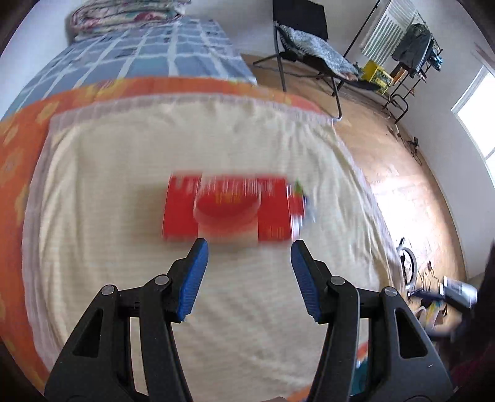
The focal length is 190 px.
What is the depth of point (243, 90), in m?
0.41
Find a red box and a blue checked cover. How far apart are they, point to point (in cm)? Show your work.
Red box: pixel (215, 208), depth ~ 19.1 cm
Blue checked cover: pixel (186, 46), depth ~ 53.0 cm
Offset across the image ~ 60.9 cm
Depth offset = 53.0 - 19.1 = 33.9 cm
Straight-line distance = sqrt(offset across the image**2 + depth offset**2) = sqrt(60.9**2 + 33.9**2) = 69.7 cm
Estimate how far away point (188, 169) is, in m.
0.24
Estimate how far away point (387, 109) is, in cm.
204.2
